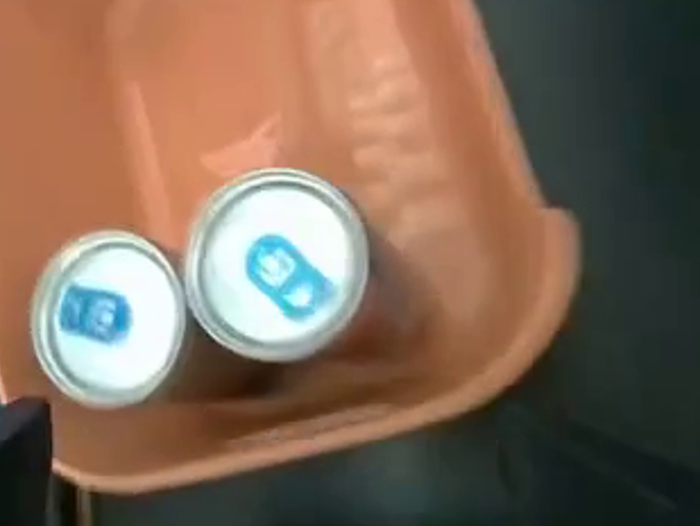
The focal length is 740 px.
### How far off is point (x=311, y=60) from whoever took this picture? Tell me briefly.
353 millimetres from the camera.

### What's the camera depth reading for point (x=390, y=216)? Tell me briefly.
Estimated at 332 millimetres.

### How far is point (x=152, y=484) from me, looking through this camera? Answer in a sentence.
It's roughly 206 millimetres from the lens.

### I'm checking: point (x=211, y=91) further than 500 millimetres from the camera? Write 1 for yes and 0 for no.
0

### From the camera, how far is point (x=60, y=334)? Tell me briefly.
206 millimetres, roughly.

